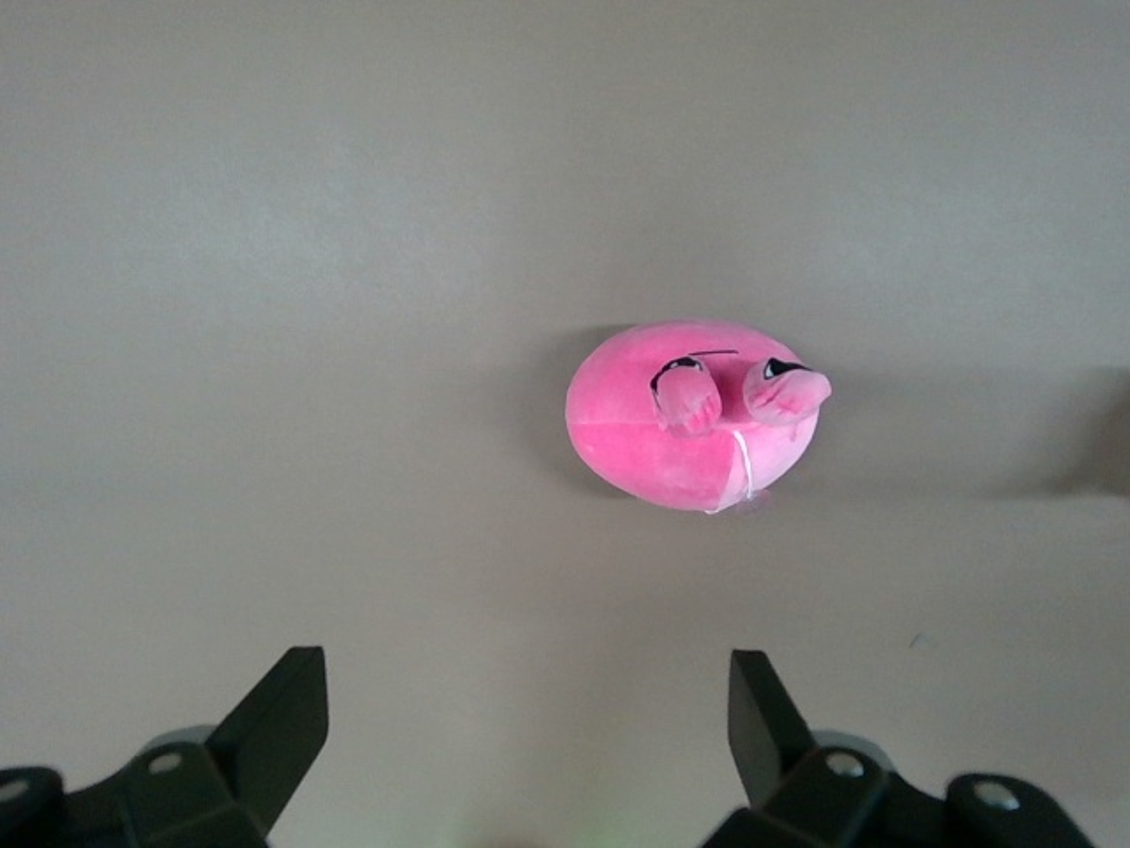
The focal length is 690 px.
1. Could you tell me whether the pink toy would fit into a gap 9 cm wide?
nope
